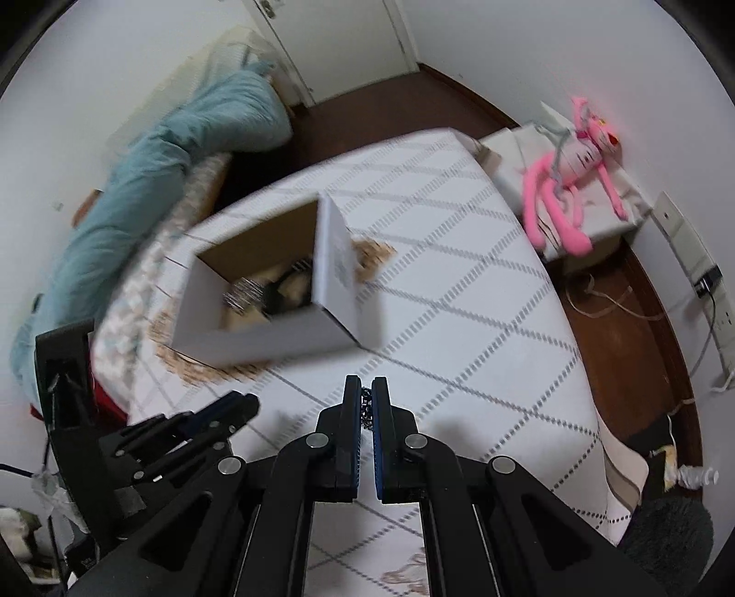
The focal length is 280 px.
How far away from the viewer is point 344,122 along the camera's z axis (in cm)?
139.1

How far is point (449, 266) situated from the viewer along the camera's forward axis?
0.797 ft

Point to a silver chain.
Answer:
(366, 409)

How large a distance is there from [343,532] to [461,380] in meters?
0.151

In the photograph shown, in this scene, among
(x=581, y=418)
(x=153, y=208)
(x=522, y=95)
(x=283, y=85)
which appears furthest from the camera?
(x=283, y=85)

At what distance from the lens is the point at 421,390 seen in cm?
20.5

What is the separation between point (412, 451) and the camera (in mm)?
71

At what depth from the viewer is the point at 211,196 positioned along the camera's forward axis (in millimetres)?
697

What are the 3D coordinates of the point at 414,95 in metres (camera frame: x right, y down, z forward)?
(0.297, -1.313, 1.336)

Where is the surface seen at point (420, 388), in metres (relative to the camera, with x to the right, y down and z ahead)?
(0.041, 0.058, 0.205)

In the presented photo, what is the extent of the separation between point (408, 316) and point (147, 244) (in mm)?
613

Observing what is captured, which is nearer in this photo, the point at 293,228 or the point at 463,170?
the point at 293,228

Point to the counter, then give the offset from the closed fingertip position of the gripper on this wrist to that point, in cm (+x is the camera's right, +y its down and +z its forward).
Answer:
(460, 285), offset (7.9, -5.9, 10.2)

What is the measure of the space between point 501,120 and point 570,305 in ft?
2.973

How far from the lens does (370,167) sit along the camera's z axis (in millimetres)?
349

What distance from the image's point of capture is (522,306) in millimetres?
204

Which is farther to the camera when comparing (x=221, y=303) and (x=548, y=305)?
(x=221, y=303)

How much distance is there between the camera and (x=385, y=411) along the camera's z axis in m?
0.093

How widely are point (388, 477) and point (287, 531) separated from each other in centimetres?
3.1
